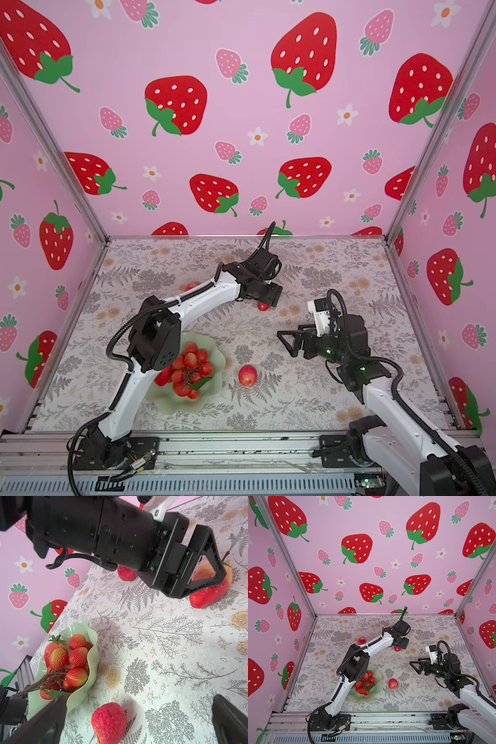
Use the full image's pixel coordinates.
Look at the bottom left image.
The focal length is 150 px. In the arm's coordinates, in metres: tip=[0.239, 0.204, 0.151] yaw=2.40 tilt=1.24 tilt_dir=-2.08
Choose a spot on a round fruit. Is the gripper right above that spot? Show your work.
Round fruit: pixel (109, 724)
Spot straight below the gripper: (202, 726)
Offset right in the picture ≈ -0.115 m
Offset up in the picture ≈ 0.007 m
Picture right, in the arm's axes = (cos(yaw), sin(yaw)) = (cos(2.40), sin(2.40)) = (-0.737, 0.675)
Picture up, in the arm's axes = (-sin(yaw), cos(yaw)) = (-0.675, -0.737)
Move = offset right × picture right + offset up × picture up = -0.115 × (-0.737, 0.675) + 0.007 × (-0.675, -0.737) = (0.080, -0.083) m
Target = tip + move = (0.239, 0.204) + (0.080, -0.083) = (0.319, 0.121) m
Distance to move = √(0.080² + (-0.083)²) = 0.115 m
Lined up (within 0.02 m)? 0.115 ≥ 0.02, so no
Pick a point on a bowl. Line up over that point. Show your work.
Bowl: pixel (93, 637)
Spot straight below the gripper: (202, 726)
Offset right in the picture ≈ -0.178 m
Offset up in the picture ≈ 0.165 m
Picture right, in the arm's axes = (cos(yaw), sin(yaw)) = (cos(2.40), sin(2.40)) = (-0.737, 0.675)
Picture up, in the arm's axes = (-sin(yaw), cos(yaw)) = (-0.675, -0.737)
Move = offset right × picture right + offset up × picture up = -0.178 × (-0.737, 0.675) + 0.165 × (-0.675, -0.737) = (0.020, -0.242) m
Target = tip + move = (0.239, 0.204) + (0.020, -0.242) = (0.259, -0.038) m
Distance to move = √(0.020² + (-0.242)²) = 0.243 m
Lined up to begin with (within 0.02 m)? 0.243 ≥ 0.02, so no
